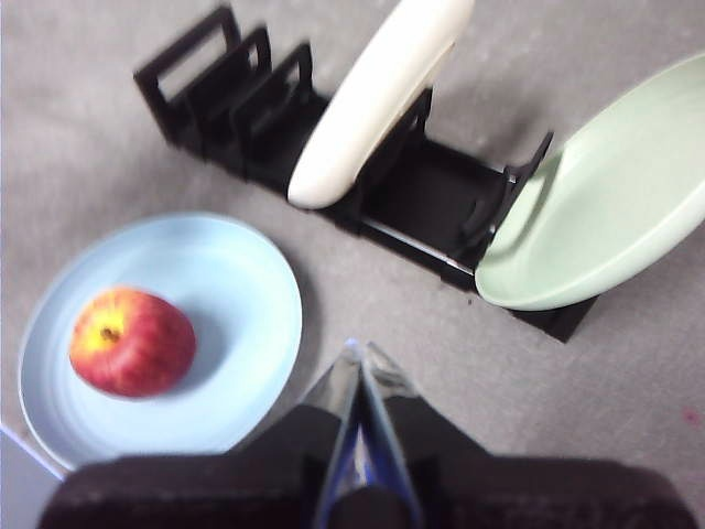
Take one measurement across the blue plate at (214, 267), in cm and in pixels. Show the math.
Physical size ~ 20.0 cm
Endpoints: (22, 353), (301, 321)
Size in pixels = sqrt((301 - 22)**2 + (353 - 321)**2) = 281 px
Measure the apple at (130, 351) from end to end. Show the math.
Physical size ~ 6.3 cm
Endpoints: (116, 394), (149, 295)
Size in pixels = sqrt((149 - 116)**2 + (394 - 295)**2) = 104 px
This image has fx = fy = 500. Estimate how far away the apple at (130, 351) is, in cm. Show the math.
Depth = focal length * physical size / size in pixels = 500 * 6.3 / 104 = 30.3 cm
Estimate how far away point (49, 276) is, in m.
0.414
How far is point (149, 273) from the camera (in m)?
0.401
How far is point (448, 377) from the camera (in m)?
0.350
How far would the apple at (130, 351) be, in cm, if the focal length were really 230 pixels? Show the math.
Depth = focal length * physical size / size in pixels = 230 * 6.3 / 104 = 13.9 cm
